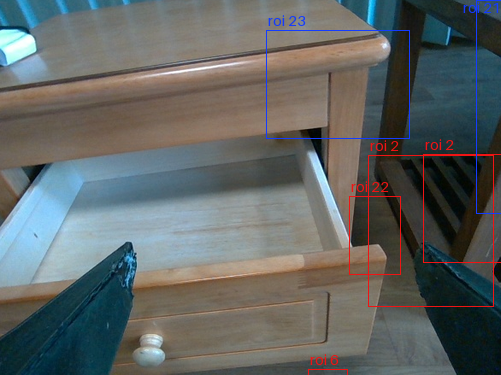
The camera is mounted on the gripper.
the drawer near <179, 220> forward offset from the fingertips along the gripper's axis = 26.9cm
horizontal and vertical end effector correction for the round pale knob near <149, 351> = 7.8cm left, 17.9cm down
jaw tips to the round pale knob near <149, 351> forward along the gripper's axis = 8.1cm
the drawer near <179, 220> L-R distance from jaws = 8.5cm left
